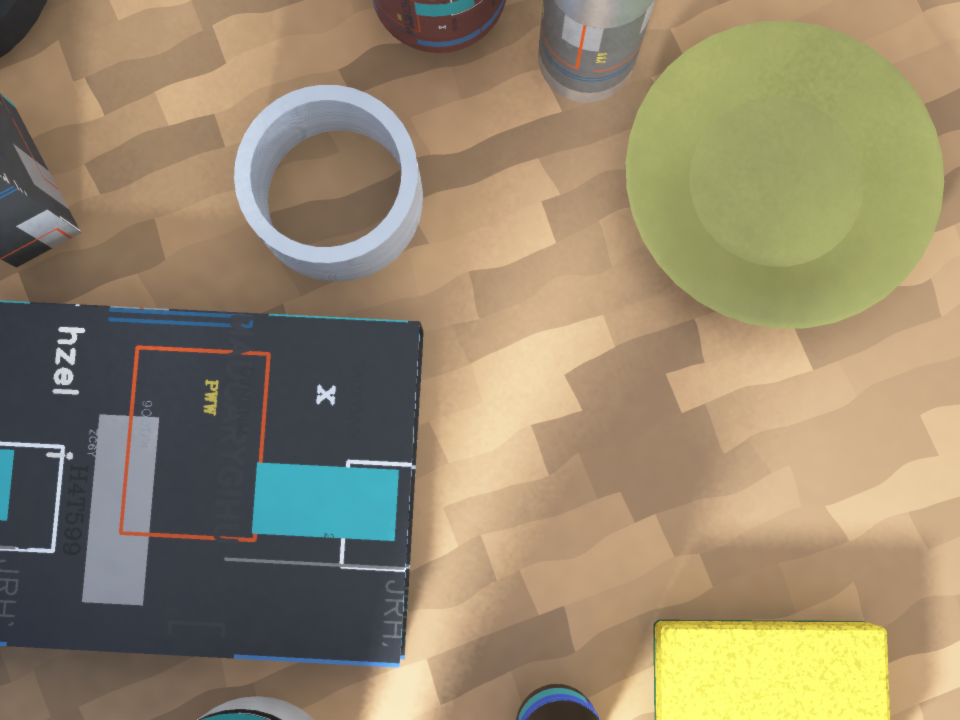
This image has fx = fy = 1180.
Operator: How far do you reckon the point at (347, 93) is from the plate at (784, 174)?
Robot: About 236 mm
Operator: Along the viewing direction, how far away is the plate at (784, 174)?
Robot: About 634 mm
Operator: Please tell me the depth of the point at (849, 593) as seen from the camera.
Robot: About 609 mm
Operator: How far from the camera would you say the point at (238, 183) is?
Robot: About 591 mm
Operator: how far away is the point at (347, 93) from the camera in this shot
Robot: About 596 mm
